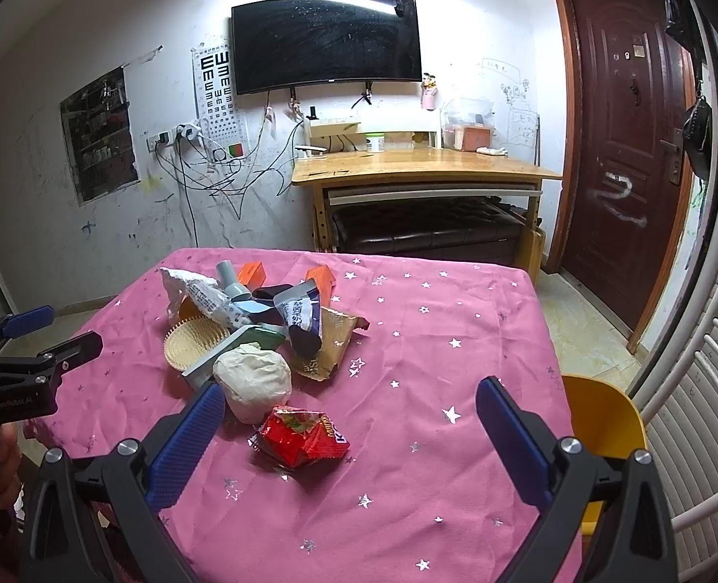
the crumpled white paper ball near x=253, y=381 camera depth	19.2 centimeters
the wooden desk near x=425, y=169 distance from the red snack wrapper near x=303, y=438	101.9 centimeters
the wooden desk near x=425, y=169 camera range	100.0 centimeters
depth reading for the spot at pixel x=376, y=424	19.6 centimeters
